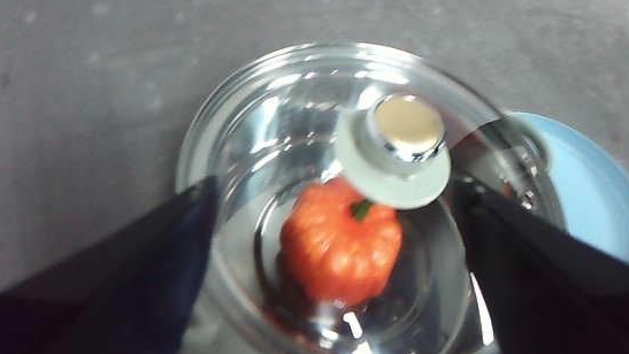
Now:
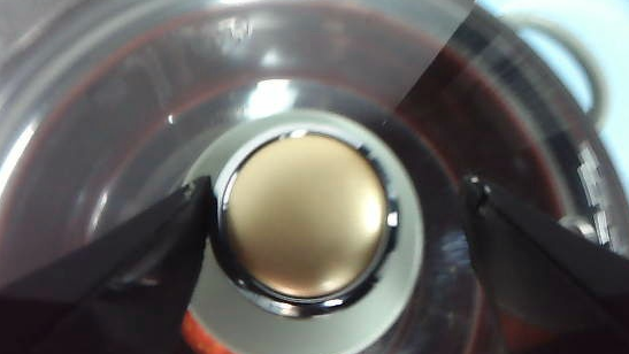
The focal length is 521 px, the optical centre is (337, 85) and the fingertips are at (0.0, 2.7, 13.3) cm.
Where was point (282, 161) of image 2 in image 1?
[399, 104]
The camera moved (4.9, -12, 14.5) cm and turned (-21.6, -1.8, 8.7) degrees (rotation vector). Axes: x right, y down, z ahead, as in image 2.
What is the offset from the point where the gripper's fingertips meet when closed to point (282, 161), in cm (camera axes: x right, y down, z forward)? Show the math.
In image 1: (399, 104)
Lens distortion: small
Corrected for the turn = (399, 104) rotated by (21.6, 1.8, -8.7) degrees = (407, -111)
Parallax in y = -111 − 161 = -272 px
Pixels from centre = -111 − 85 = -196 px
Depth = (focal length × move down − pixels from centre × move ahead) ÷ parallax = (521 × (-12) − (-196) × 14.5) ÷ (-272) = (-6252 − (-2842)) ÷ (-272) = -3410 ÷ (-272) = 12.5 cm
Right of the camera = (x − centre x) × depth ÷ focal length = (282 − 337) × 12.5 ÷ 521 = -1.3 cm
Down from the camera = (y − centre y) × depth ÷ focal length = (161 − 85) × 12.5 ÷ 521 = 1.8 cm
Offset = (right, down, depth) − fingertips = (-1.3, 1.8, 12.5) − (0.0, 2.7, 13.3) = (-1.3, -0.9, -0.8) cm
Between the fingers? maybe
